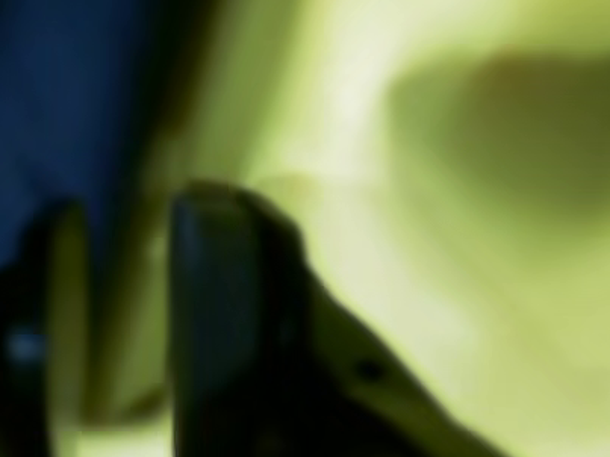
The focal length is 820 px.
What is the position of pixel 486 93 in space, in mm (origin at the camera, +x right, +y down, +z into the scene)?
(29, -22, 151)

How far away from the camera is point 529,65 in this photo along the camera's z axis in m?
0.149

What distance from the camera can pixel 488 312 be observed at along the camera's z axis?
159 mm

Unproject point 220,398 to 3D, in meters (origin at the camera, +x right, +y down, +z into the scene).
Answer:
(-0.010, 0.019, 0.092)

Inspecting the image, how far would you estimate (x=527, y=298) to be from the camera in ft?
0.517

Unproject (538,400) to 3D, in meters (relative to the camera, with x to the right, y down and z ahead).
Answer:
(0.042, 0.032, 0.161)

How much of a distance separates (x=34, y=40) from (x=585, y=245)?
105 mm

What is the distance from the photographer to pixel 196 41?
0.500 ft

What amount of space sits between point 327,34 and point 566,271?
0.059 metres

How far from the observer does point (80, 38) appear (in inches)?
5.81

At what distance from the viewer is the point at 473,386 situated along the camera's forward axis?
161 millimetres

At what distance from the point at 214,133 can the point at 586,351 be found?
7.8cm

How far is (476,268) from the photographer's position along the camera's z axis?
158 mm

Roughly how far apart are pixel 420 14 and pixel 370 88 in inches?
0.56

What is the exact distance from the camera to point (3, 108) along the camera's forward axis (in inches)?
5.98

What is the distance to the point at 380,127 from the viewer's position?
154mm

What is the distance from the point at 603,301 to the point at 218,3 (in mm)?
86
